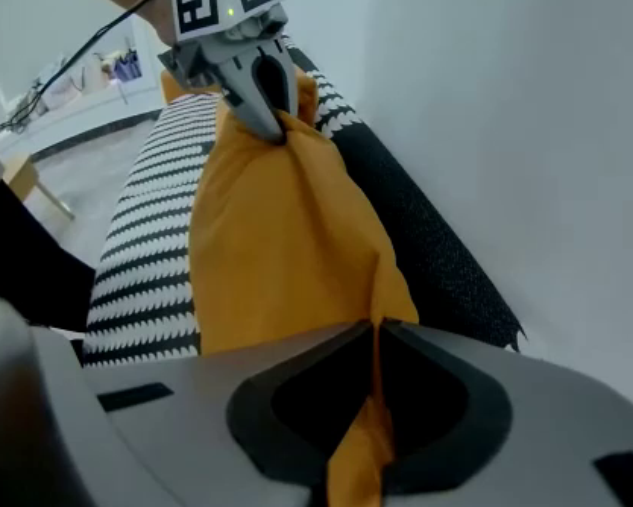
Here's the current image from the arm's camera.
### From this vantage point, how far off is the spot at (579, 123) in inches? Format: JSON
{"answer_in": 2.5}

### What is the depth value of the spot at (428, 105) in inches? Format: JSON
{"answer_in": 7.4}

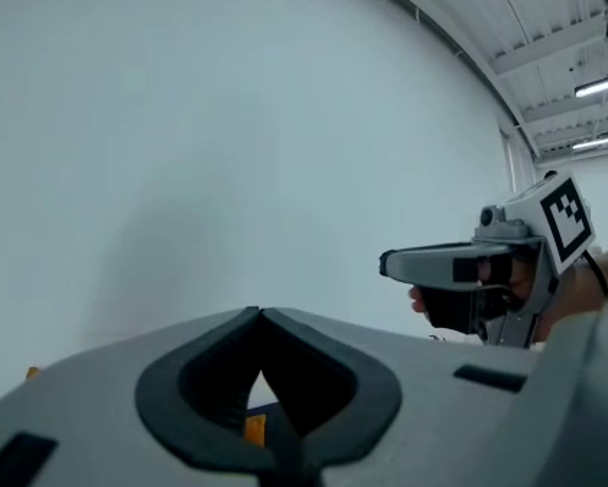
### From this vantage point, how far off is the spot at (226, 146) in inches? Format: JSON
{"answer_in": 20.6}

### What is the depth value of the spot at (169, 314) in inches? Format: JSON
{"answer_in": 18.9}

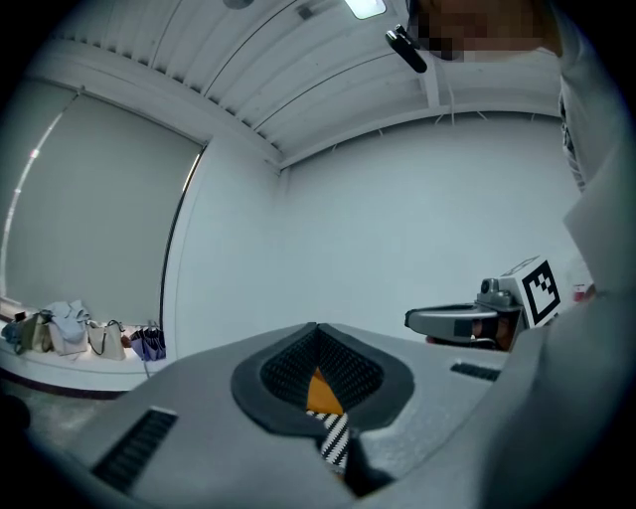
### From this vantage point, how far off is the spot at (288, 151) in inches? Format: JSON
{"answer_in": 75.9}

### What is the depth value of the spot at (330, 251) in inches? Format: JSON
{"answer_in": 56.5}

